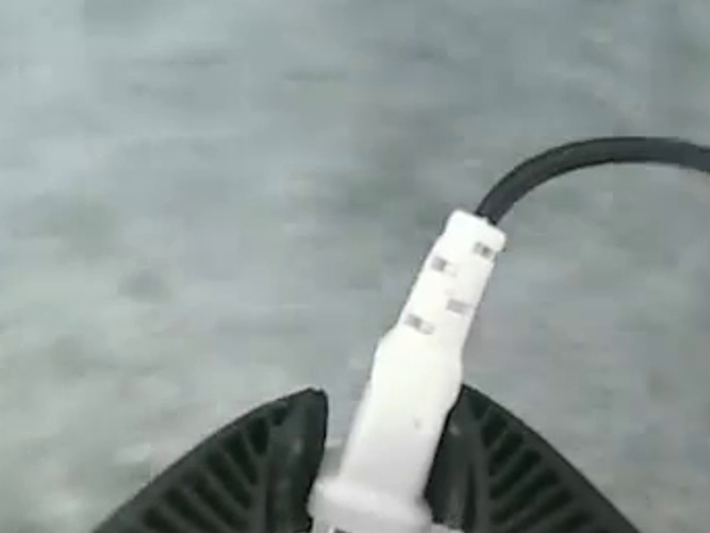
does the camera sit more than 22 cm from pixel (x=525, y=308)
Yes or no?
No
